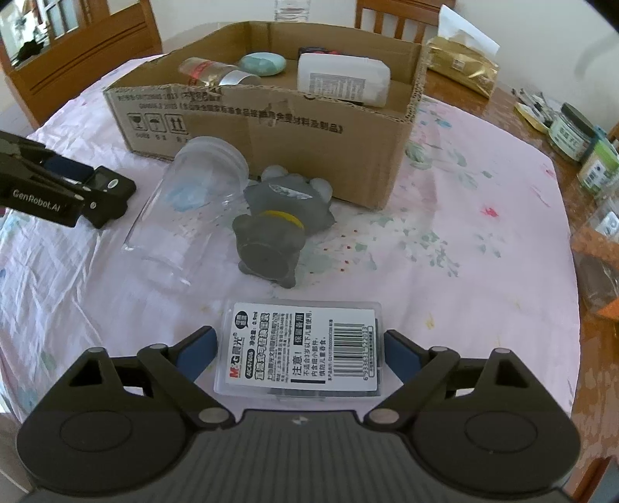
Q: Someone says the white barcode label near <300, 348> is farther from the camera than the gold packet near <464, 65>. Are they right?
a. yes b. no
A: b
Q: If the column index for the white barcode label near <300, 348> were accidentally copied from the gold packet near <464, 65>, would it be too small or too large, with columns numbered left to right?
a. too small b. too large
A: b
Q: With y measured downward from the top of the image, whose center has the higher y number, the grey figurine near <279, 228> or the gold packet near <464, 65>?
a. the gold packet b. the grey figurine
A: b
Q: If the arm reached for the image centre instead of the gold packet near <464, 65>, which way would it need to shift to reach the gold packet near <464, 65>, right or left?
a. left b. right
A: b
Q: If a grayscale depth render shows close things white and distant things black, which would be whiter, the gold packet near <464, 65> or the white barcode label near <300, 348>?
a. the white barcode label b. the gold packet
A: a
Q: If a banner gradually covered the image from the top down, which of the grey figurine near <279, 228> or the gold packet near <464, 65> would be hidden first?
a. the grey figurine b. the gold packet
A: b
